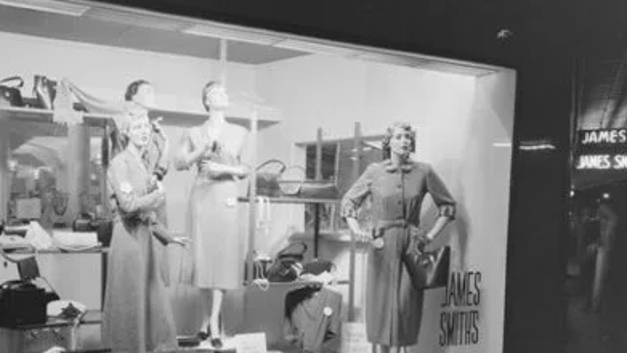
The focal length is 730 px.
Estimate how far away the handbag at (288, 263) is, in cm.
398.0
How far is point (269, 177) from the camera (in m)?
3.96
